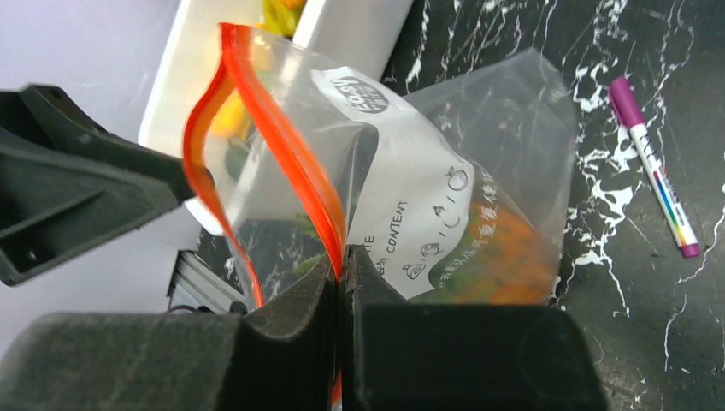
### How much extra depth does the spot at (504, 16) have over the spot at (634, 140)? [inches]
4 inches.

### For this image, determine the depth of the spot at (629, 312). [inches]
11 inches.

### Need depth of the spot at (659, 357) from the camera. [inches]
10 inches.

### Am I right that the spot at (571, 242) is closer to the camera than the spot at (191, 85), or not?
Yes.

### What depth would a depth sensor at the camera report for the spot at (462, 138)? [inches]
15 inches.

